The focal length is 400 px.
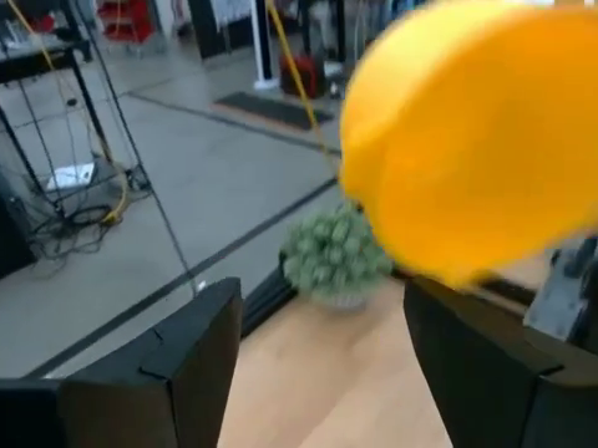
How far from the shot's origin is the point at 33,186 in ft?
8.551

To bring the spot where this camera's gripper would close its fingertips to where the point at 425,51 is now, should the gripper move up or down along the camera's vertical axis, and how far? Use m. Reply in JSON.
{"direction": "up", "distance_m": 0.064}

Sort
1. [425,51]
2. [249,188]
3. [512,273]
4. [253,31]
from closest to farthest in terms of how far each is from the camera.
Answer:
1. [425,51]
2. [512,273]
3. [249,188]
4. [253,31]

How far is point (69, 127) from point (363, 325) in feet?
11.447

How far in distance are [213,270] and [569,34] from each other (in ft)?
6.574

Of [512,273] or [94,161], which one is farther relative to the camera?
[94,161]

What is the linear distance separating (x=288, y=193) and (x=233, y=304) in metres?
2.498

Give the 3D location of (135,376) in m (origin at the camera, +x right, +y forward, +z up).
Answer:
(-0.023, 0.056, -0.022)

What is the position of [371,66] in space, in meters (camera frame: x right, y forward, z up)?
(0.022, 0.124, 0.048)

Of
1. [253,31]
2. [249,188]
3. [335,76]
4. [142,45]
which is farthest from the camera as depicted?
[142,45]

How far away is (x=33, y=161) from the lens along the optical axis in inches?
109.31

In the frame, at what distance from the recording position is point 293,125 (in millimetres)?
3535

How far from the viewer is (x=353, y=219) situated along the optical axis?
1.741 ft

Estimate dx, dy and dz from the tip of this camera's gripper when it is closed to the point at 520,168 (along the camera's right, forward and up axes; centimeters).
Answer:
(5.3, 0.1, 3.5)

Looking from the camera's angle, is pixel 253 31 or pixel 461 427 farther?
pixel 253 31

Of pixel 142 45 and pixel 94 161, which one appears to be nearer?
pixel 94 161

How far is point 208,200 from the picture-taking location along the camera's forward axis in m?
2.593

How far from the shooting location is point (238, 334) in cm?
10.1

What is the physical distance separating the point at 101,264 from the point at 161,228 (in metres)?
0.402

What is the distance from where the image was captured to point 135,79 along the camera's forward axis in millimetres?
5215

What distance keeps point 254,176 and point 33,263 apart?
4.738 ft

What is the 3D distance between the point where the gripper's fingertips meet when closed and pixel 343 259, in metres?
0.406

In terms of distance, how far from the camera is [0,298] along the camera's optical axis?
198.6cm

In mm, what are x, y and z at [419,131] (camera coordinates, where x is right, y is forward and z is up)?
(30, 103, 23)

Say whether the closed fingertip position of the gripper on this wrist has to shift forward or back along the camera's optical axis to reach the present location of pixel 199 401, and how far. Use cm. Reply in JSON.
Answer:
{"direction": "back", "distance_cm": 3.8}

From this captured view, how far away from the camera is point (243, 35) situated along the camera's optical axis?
587.0cm

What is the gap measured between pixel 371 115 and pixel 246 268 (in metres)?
1.941
